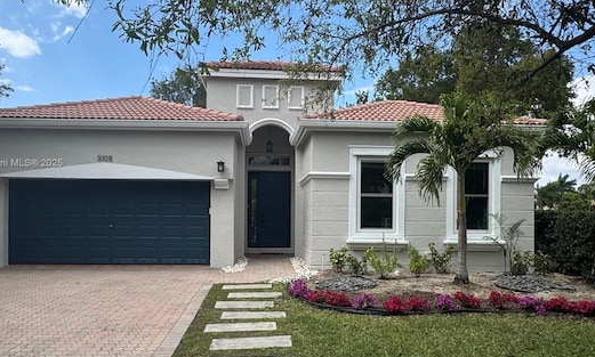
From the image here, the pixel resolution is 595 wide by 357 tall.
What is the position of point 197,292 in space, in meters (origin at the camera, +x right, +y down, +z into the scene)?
(-1.93, 2.18, 9.58)

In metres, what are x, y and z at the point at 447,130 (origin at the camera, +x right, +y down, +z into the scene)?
(2.71, -0.87, 9.14)

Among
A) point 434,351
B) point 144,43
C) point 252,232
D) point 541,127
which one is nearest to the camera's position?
point 144,43

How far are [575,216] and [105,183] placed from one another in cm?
1141

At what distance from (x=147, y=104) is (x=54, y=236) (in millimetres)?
4367

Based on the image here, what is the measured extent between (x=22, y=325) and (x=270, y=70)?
1172 cm

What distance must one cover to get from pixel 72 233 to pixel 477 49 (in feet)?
34.9

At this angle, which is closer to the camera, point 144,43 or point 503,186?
point 144,43

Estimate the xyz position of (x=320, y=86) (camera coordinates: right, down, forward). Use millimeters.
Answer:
(318, -1297, 6989)

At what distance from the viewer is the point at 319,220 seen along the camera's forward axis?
39.3ft

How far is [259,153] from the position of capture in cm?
1637

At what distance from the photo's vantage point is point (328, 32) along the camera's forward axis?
657cm

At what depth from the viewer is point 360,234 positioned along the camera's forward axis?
12059 mm

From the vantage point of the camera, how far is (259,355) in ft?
19.0

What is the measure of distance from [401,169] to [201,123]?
505 cm

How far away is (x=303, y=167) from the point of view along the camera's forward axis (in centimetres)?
1424

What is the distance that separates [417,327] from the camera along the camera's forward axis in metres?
6.86

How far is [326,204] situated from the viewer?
12.0m

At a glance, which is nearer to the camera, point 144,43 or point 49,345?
point 144,43

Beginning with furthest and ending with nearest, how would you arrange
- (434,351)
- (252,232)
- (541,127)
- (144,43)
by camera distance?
1. (252,232)
2. (541,127)
3. (434,351)
4. (144,43)

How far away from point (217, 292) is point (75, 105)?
7.46 m

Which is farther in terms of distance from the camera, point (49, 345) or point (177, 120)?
point (177, 120)

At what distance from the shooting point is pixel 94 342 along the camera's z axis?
6289mm
